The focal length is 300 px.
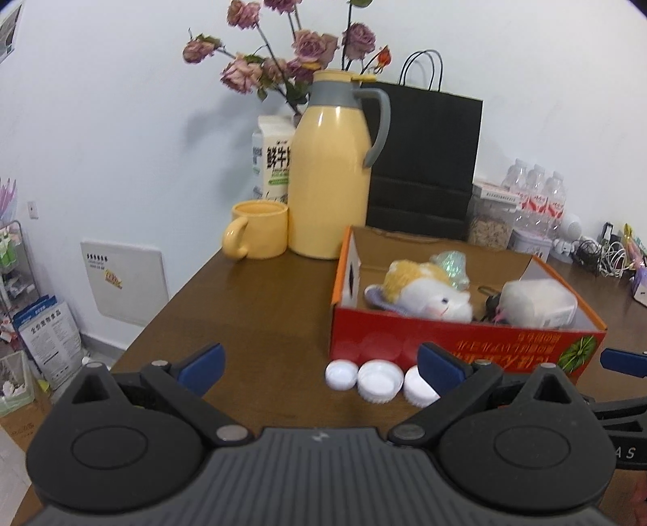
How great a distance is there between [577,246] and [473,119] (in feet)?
1.657

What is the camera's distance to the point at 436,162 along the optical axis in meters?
0.552

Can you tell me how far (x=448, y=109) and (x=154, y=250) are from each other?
0.894 meters

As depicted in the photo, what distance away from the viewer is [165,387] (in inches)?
2.99

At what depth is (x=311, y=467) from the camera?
49 mm

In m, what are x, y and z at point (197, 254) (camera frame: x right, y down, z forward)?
(-0.368, -0.047, 0.843)

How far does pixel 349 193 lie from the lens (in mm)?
466

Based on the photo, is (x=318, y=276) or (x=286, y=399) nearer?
(x=286, y=399)

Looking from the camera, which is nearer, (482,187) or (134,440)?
(134,440)

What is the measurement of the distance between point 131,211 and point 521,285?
100.1 cm

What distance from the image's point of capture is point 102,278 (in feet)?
3.077

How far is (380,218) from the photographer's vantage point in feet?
2.014

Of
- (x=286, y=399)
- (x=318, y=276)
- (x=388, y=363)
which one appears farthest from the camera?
(x=318, y=276)

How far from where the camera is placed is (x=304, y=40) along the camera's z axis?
0.392 meters

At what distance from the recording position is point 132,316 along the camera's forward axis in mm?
989

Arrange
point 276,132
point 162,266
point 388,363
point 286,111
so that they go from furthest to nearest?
point 162,266 > point 286,111 > point 276,132 > point 388,363

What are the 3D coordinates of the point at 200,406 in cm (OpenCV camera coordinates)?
(-3.1, 3.6, 6.8)

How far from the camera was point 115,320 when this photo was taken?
1026 mm

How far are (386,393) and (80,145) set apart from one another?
3.760 feet

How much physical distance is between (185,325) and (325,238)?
0.263 meters

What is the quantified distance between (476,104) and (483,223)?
0.821 feet

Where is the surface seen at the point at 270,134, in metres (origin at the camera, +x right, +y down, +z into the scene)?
(-0.093, -0.248, 0.508)

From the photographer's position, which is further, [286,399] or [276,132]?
[276,132]
